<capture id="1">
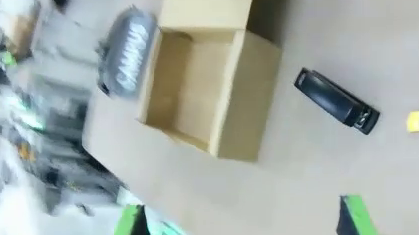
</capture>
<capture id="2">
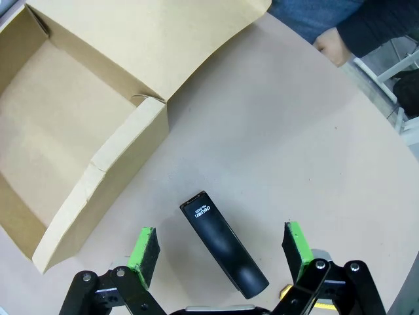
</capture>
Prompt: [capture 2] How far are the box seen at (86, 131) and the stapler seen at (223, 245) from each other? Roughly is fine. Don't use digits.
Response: Eight inches.

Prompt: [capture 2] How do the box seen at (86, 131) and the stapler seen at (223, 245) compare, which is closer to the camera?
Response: The stapler.

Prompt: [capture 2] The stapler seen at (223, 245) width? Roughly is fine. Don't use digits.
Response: One inch.

